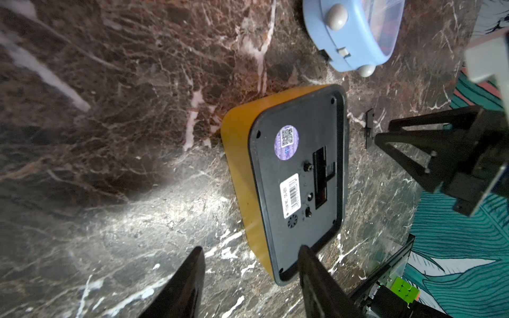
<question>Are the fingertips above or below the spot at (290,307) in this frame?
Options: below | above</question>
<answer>above</answer>
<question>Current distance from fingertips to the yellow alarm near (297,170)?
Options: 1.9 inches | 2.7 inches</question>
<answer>2.7 inches</answer>
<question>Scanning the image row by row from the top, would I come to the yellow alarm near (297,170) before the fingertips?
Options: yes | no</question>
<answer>yes</answer>
